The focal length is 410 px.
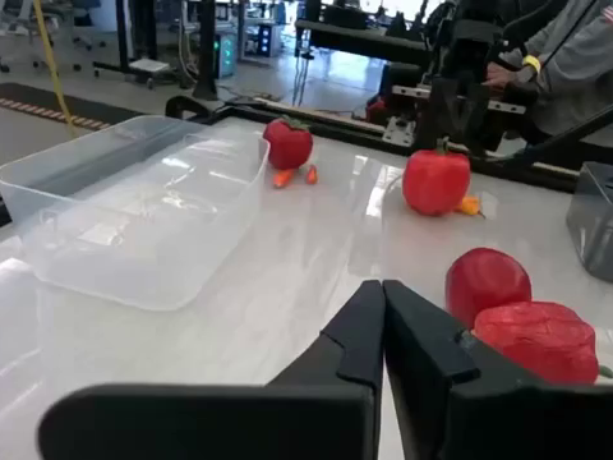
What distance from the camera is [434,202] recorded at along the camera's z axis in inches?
19.13

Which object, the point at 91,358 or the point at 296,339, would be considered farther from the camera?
the point at 296,339

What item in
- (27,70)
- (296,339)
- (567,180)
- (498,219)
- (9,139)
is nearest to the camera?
(296,339)

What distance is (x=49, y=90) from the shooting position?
335.3cm

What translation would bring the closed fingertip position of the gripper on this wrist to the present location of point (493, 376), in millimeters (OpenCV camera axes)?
(7, 1, -51)

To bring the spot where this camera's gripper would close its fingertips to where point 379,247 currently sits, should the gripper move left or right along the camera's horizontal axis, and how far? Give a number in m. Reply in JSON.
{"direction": "right", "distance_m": 0.056}

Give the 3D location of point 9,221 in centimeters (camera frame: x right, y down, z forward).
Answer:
(-26.1, -0.7, 38.7)

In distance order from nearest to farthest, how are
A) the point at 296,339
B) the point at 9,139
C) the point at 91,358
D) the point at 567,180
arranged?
the point at 91,358, the point at 296,339, the point at 567,180, the point at 9,139

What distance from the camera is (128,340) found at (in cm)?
28.1

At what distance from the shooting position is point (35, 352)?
0.874ft

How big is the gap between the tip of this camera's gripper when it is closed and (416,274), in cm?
29.1

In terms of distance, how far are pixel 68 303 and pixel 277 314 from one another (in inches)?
5.79

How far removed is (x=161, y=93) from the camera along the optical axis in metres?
3.603

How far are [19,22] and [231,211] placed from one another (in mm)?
4839

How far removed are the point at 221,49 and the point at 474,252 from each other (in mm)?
4126

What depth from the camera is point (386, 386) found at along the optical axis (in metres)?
0.267

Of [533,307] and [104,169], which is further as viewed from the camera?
[104,169]

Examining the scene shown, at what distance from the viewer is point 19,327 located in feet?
0.923

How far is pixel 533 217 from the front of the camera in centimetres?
53.3

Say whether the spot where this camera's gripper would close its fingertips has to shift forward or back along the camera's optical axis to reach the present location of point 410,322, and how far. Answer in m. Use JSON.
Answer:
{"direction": "back", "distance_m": 0.030}

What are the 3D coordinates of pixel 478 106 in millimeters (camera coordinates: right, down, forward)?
(210, -150, 488)

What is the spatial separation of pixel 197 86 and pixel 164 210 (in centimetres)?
340.1

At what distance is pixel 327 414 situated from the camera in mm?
36

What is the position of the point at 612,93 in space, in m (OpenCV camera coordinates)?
(0.582, -0.260, 0.734)

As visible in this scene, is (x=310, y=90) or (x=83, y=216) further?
(x=310, y=90)

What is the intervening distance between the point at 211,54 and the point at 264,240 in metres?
3.406

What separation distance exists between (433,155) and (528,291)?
222mm
